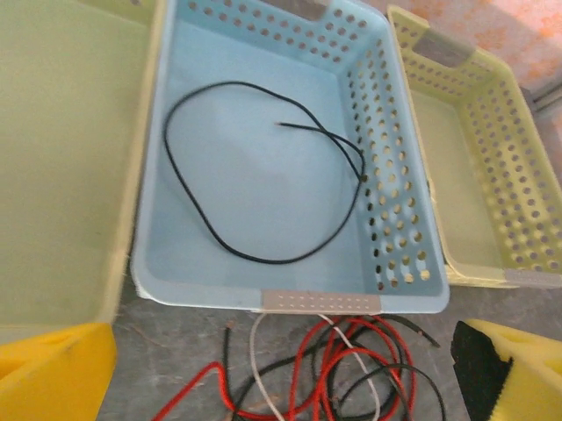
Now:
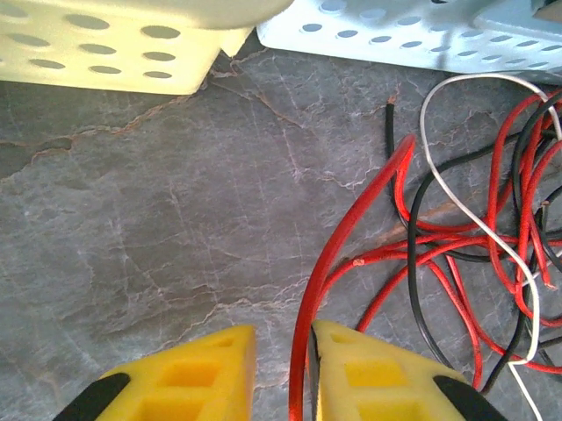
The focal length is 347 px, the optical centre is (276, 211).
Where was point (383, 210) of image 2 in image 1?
[220, 404]
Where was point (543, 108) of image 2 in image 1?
[328, 330]
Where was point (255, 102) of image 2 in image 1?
[132, 331]
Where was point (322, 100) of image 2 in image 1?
[180, 327]
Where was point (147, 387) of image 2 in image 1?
on the gripper
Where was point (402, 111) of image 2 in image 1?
[238, 331]
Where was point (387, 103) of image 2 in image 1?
[226, 327]
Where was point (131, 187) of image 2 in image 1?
hidden
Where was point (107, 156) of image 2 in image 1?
hidden
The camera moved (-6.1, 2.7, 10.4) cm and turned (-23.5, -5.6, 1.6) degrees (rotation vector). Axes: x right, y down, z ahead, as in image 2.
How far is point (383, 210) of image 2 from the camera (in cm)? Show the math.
Match in image 1: (220, 404)
Lens distortion: small
Corrected for the turn = (220, 404) rotated by (23.5, 5.6, -1.6) degrees = (262, 245)
Shift in x = 262 - 383 = -121 px
Pixels from centre = 262 - 276 = -14 px
Depth = (focal length × move right - pixels from centre × move ahead) / shift = (347 × (-6.1) - (-14) × 10.4) / (-121) = (-2116.7 - (-145.6)) / (-121) = -1971.1 / (-121) = 16.3 cm
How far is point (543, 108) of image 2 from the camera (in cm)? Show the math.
Match in image 1: (328, 330)
Lens distortion: small
Corrected for the turn = (328, 330) rotated by (23.5, 5.6, -1.6) degrees = (361, 182)
Shift in x = 361 - 543 = -182 px
Pixels from centre = 361 - 276 = 85 px
Depth = (focal length × move right - pixels from centre × move ahead) / shift = (347 × (-6.1) - 85 × 10.4) / (-182) = (-2116.7 - 884) / (-182) = -3000.7 / (-182) = 16.5 cm
